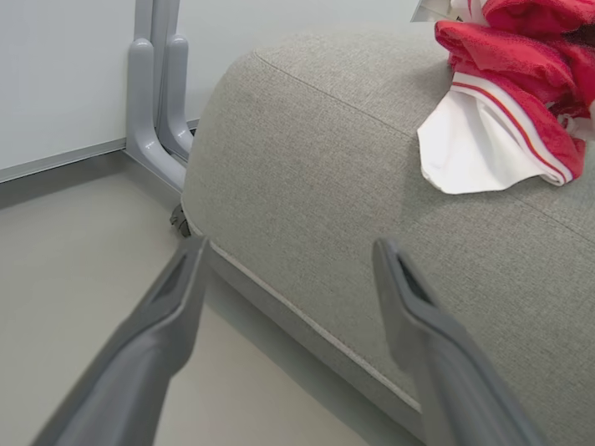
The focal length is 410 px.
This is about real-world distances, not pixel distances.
(1) The spot at [379, 88] is how far from the spot at [72, 358]? Reply in plain English.
Solution: Measured in 3D, the distance from the spot at [72, 358] to the spot at [379, 88] is 42.6 cm.
(2) The spot at [154, 192] is how far from the spot at [450, 200]? Reply in plain English.
Solution: Measured in 3D, the distance from the spot at [450, 200] to the spot at [154, 192] is 52.0 cm.
(3) The spot at [244, 88] is how far from the spot at [257, 353]? Reply in plain English.
Solution: Measured in 3D, the distance from the spot at [257, 353] to the spot at [244, 88] is 32.0 cm.
(4) If you measured from the camera, would the spot at [257, 353] or the spot at [450, 200] be closer? Reply in plain English.
Solution: The nearer to the camera, of the spot at [257, 353] and the spot at [450, 200], is the spot at [450, 200].
(5) What depth does the camera see the spot at [154, 192] at? Reply in plain English.
Solution: The camera is separated from the spot at [154, 192] by 69.4 cm.
(6) Tell me the distance between the camera and the spot at [379, 88]. Reply in plain English.
Solution: The spot at [379, 88] sits 36.9 cm from the camera.
